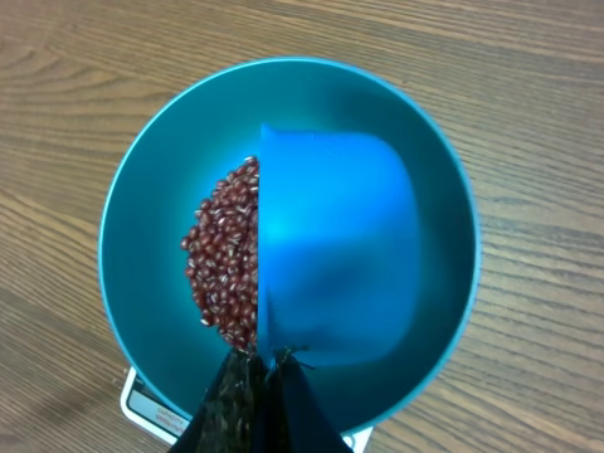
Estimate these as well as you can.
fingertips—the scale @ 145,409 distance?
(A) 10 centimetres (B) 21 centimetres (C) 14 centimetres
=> B
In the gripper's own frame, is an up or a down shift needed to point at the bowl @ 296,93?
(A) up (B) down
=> A
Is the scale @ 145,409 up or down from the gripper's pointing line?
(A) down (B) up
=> A
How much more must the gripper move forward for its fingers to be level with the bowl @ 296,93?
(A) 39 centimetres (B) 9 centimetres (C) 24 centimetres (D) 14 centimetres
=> D
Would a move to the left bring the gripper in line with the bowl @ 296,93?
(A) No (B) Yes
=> A
